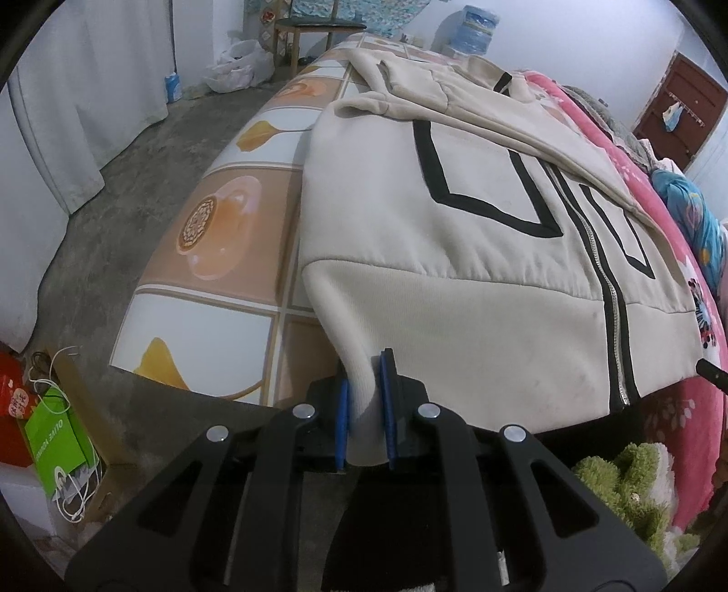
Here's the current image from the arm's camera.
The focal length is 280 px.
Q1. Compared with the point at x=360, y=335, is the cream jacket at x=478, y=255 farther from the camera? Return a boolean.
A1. true

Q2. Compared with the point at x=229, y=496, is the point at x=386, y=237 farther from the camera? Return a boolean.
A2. true

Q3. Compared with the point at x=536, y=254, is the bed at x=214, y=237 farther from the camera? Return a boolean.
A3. false

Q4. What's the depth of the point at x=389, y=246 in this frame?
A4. 5.5 inches

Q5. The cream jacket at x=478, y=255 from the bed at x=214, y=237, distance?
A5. 5.8 inches

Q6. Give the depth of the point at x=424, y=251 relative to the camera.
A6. 5.6 inches

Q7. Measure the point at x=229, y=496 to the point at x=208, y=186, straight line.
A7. 7.0 inches

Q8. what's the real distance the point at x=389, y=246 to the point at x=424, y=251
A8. 0.8 inches

